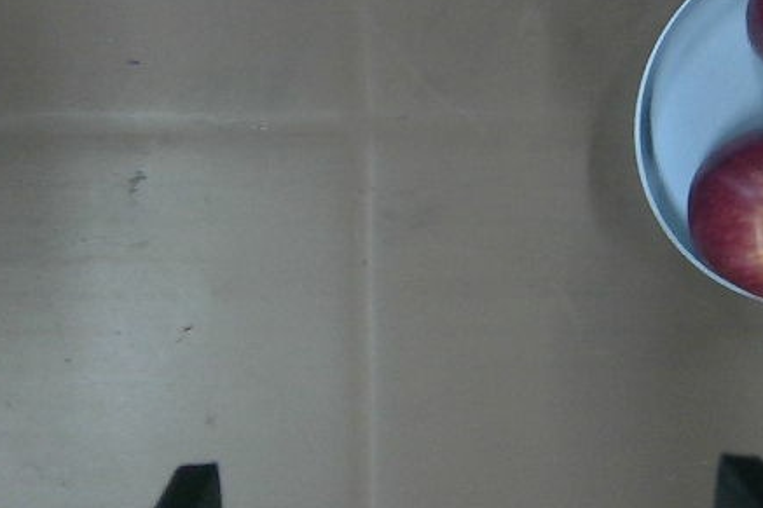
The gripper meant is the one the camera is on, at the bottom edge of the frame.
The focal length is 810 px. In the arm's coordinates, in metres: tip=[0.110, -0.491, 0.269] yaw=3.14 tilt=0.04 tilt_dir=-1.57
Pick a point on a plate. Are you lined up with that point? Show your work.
Plate: pixel (708, 89)
Spot straight below the gripper: (428, 271)
Offset right in the image ≈ 0.144 m
Offset up in the image ≈ 0.092 m
Image right, in the arm's axes = (cos(yaw), sin(yaw)) = (cos(3.14), sin(3.14)) = (-1.000, 0.002)
Image up, in the arm's axes = (-sin(yaw), cos(yaw)) = (-0.002, -1.000)
Move = offset right × image right + offset up × image up = 0.144 × (-1.000, 0.002) + 0.092 × (-0.002, -1.000) = (-0.144, -0.092) m
New position = tip + move = (0.110, -0.491) + (-0.144, -0.092) = (-0.034, -0.583) m
Distance to move = √((-0.144)² + (-0.092)²) = 0.171 m
Lined up (within 0.02 m)? 0.171 ≥ 0.02, so no
